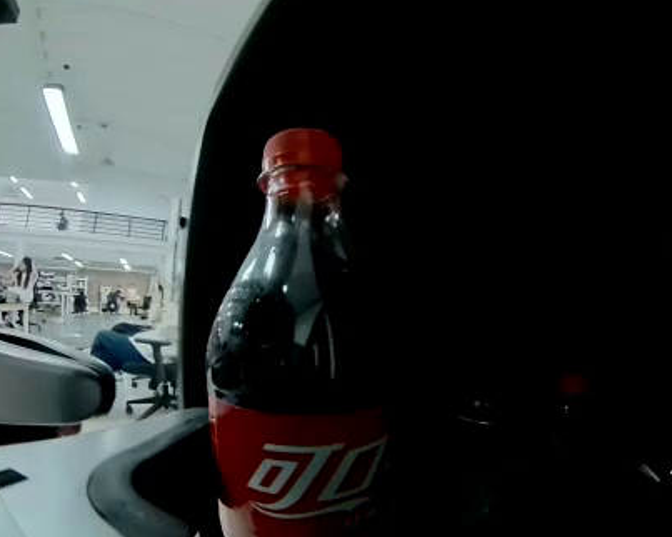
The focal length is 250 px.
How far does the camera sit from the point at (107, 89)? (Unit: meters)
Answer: 1.543 m.
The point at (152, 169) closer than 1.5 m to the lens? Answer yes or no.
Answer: No.
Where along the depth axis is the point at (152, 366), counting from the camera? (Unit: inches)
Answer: 53.4 in.
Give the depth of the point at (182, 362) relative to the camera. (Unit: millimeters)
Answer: 141 mm.
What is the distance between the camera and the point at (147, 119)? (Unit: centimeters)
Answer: 209.3 cm.
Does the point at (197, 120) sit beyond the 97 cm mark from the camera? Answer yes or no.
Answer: Yes.
